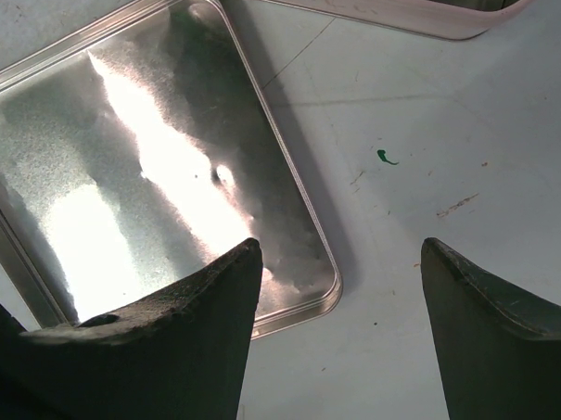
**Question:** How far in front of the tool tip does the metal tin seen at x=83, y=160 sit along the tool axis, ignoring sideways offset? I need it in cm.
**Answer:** 7.7 centimetres.

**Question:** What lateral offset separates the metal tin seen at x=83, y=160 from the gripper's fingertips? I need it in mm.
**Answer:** Left: 145 millimetres.

